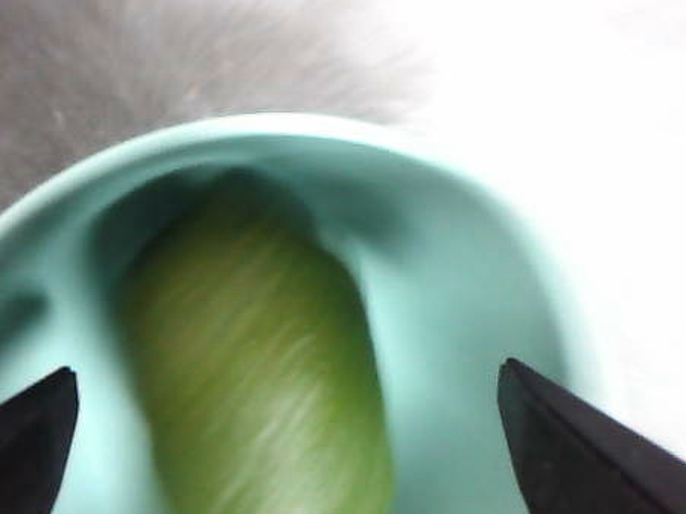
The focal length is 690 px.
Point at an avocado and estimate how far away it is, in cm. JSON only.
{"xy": [257, 390], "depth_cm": 12.1}
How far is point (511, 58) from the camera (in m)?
0.170
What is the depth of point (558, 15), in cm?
17.1
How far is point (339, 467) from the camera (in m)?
0.127
